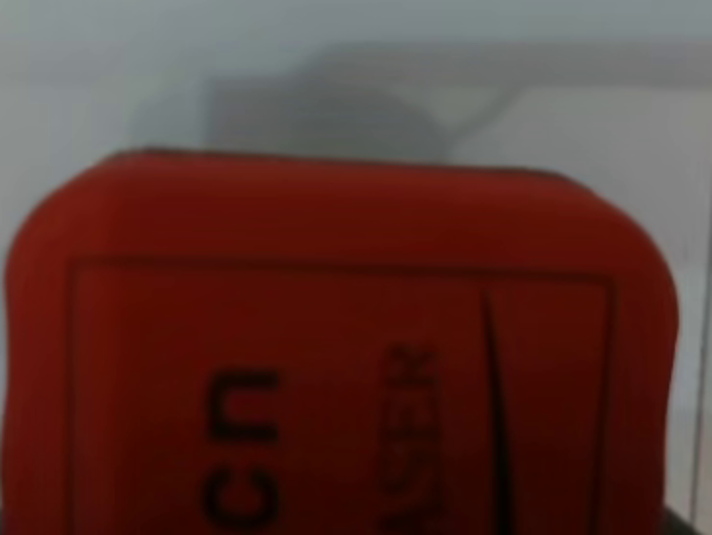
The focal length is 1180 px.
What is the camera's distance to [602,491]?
0.324 feet

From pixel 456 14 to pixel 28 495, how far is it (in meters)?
0.103

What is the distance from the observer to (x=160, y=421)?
9.5 centimetres

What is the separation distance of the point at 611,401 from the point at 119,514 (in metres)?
0.041

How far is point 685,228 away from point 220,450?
109 millimetres

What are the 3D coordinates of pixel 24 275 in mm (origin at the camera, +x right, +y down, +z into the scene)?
(-27, 1, 94)

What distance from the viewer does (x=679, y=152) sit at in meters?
0.181

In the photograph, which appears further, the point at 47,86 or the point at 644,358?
the point at 47,86

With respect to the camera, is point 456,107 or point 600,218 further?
point 456,107

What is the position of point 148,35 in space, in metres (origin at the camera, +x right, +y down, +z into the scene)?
(-0.029, -0.033, 0.167)

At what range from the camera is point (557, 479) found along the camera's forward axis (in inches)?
3.87

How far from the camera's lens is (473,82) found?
175mm

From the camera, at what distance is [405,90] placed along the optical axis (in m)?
0.174

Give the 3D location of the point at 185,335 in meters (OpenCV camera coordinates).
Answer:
(-0.014, 0.005, 0.095)

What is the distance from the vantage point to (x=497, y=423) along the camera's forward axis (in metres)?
0.098

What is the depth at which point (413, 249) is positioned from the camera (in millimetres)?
96

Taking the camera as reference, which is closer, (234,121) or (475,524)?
(475,524)

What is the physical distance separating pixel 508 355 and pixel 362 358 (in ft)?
0.039

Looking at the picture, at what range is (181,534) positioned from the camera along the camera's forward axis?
96 mm
